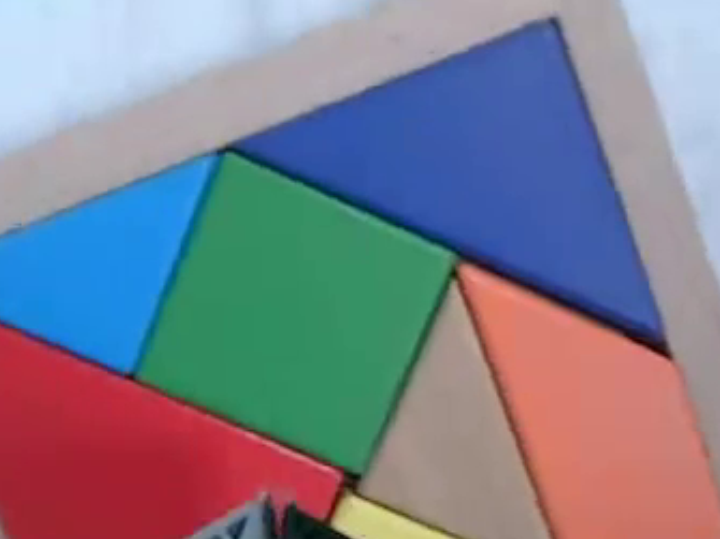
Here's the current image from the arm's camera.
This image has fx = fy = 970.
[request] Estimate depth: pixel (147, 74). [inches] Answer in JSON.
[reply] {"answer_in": 5.6}
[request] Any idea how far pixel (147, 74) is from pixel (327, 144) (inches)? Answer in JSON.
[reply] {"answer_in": 1.2}
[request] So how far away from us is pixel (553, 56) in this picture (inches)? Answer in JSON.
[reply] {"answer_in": 5.4}
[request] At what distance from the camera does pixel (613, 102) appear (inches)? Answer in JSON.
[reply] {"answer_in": 5.4}
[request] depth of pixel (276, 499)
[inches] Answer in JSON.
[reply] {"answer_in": 5.4}
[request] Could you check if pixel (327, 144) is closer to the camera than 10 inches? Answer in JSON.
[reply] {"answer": true}
